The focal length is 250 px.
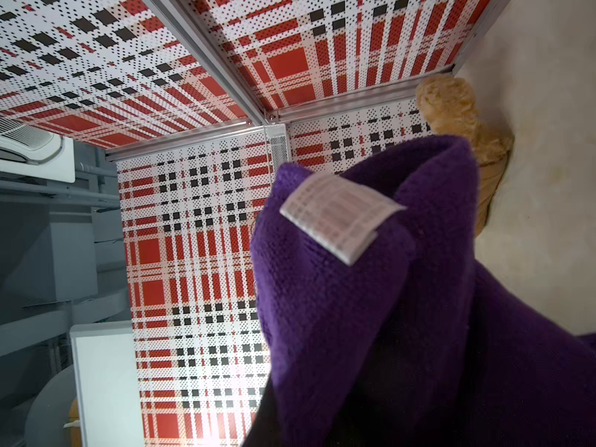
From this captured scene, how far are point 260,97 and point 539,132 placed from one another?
0.508m

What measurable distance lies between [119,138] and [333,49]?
605 millimetres

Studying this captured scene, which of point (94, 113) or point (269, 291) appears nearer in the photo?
point (269, 291)

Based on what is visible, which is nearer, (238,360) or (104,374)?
(238,360)

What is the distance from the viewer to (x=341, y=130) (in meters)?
0.651

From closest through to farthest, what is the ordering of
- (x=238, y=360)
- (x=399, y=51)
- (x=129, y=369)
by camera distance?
1. (x=399, y=51)
2. (x=238, y=360)
3. (x=129, y=369)

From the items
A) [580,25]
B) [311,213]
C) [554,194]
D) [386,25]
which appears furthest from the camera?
[386,25]

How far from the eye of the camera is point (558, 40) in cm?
28.5

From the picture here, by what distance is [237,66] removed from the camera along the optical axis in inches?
18.35

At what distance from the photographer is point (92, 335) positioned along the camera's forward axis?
867 mm

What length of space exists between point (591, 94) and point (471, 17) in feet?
0.845

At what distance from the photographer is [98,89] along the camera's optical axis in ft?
1.545

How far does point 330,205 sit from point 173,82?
1.788 ft

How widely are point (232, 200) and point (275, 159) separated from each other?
173mm

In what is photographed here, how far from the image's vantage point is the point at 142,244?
2.555ft

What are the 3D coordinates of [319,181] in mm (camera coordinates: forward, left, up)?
(76, -7, 12)

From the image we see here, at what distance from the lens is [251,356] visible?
0.723 meters

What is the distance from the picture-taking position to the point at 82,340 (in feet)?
2.881

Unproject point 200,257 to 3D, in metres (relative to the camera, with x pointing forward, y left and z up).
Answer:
(0.743, 0.288, -0.094)

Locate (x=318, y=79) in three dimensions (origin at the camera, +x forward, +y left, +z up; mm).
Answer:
(549, -46, 295)

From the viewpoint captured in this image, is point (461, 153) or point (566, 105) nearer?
point (461, 153)

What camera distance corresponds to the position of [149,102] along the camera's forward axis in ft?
1.752

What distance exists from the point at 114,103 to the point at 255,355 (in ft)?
2.208
